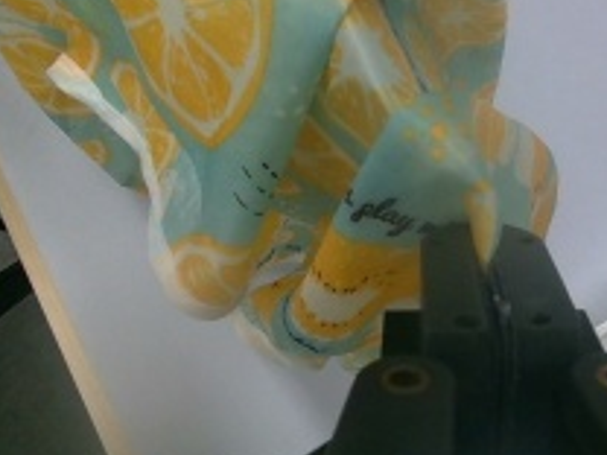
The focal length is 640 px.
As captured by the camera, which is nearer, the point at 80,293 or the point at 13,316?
the point at 80,293

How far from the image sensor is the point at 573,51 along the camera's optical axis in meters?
0.329

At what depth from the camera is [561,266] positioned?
31.2cm

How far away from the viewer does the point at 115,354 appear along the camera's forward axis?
379 mm

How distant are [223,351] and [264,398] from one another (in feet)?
0.113

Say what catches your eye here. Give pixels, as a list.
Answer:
- cloth bag [229, 51]

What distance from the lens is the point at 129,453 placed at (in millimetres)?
365

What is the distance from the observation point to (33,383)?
0.512 metres

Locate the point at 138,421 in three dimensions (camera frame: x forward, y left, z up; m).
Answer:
(0.366, 0.087, -0.106)

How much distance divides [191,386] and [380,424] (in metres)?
0.311

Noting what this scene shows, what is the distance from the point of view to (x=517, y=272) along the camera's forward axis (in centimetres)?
9.1

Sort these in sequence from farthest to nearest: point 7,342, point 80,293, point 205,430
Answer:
point 7,342, point 80,293, point 205,430

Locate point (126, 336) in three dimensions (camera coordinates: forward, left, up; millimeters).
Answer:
(378, 96, -62)

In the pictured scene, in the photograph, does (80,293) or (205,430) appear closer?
(205,430)

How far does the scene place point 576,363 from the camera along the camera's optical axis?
6.9 centimetres

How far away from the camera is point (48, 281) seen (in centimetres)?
40.1

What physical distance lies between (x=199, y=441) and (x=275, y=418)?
0.143ft

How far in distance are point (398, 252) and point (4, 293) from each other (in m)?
0.562
